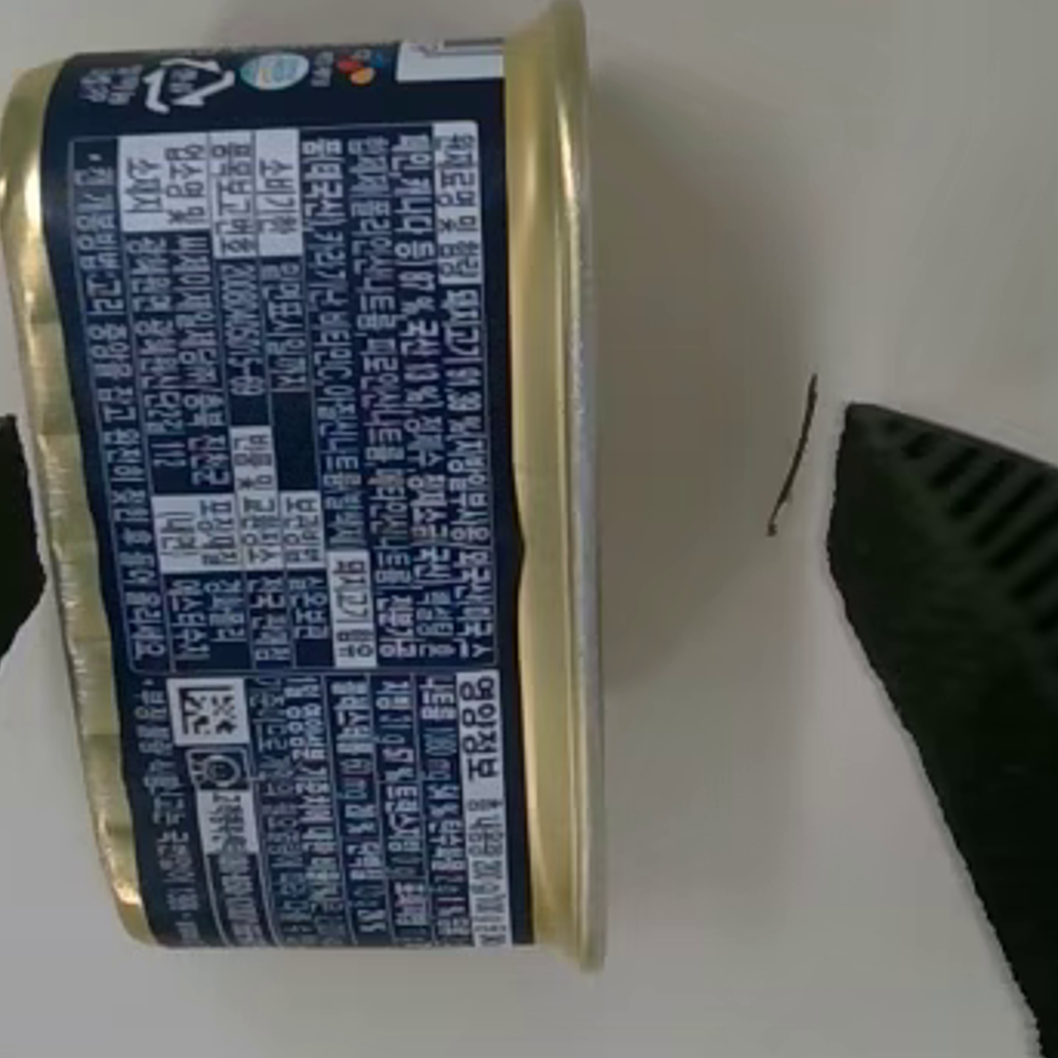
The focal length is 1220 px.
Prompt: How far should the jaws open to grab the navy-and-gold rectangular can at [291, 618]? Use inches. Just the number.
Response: 2.0

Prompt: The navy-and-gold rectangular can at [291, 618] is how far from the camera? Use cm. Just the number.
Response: 11.0

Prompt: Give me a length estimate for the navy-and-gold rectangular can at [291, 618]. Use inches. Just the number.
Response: 3.5

